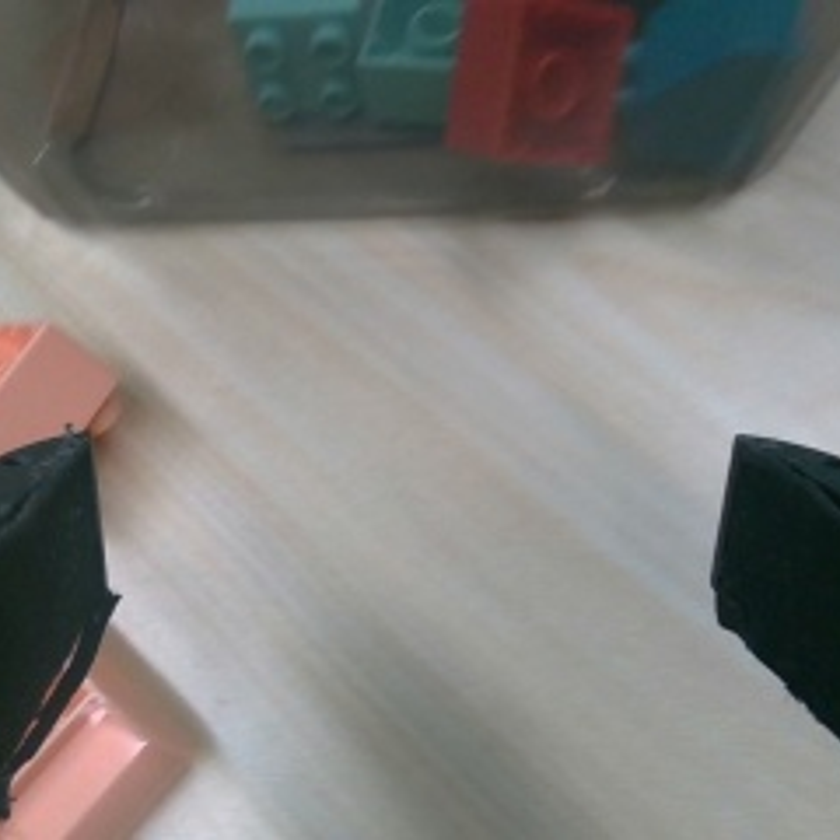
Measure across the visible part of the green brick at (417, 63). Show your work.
True size: about 1.8 cm
Opposite edges: (358, 63), (453, 63)
Size in the image = 453 - 358 = 95 px
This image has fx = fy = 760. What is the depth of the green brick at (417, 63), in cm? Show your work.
Distance = focal length * true size / size in the image = 760 * 1.8 / 95 = 14.4 cm
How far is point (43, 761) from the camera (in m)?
0.133
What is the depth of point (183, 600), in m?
0.162
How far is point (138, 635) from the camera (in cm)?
16.0
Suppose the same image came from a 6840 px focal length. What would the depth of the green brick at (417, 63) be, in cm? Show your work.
Distance = focal length * true size / size in the image = 6840 * 1.8 / 95 = 129.6 cm
